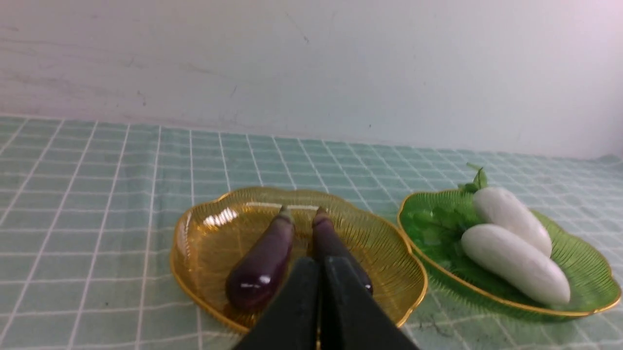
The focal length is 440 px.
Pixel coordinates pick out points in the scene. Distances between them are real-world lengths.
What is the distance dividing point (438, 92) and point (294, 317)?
82.7cm

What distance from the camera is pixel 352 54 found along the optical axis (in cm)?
77.1

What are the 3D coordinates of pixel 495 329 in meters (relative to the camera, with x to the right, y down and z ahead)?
(0.177, 0.146, 0.431)

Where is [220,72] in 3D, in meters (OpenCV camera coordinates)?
(-0.155, -0.179, 0.731)

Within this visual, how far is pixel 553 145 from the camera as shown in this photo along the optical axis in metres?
0.99

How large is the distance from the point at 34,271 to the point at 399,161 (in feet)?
1.89

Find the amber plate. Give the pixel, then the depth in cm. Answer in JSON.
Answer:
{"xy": [195, 243], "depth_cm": 44.3}

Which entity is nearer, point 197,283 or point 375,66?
point 197,283

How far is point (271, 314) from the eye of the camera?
8.5 cm

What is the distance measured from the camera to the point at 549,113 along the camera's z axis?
3.075ft

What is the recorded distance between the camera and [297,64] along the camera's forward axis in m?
0.76

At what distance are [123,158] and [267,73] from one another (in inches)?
11.00

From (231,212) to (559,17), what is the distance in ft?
2.39

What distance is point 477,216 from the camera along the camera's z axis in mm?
599

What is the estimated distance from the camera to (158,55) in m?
0.69

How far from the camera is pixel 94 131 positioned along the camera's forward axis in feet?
2.16

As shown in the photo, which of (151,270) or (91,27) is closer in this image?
(151,270)

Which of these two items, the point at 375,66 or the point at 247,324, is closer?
the point at 247,324
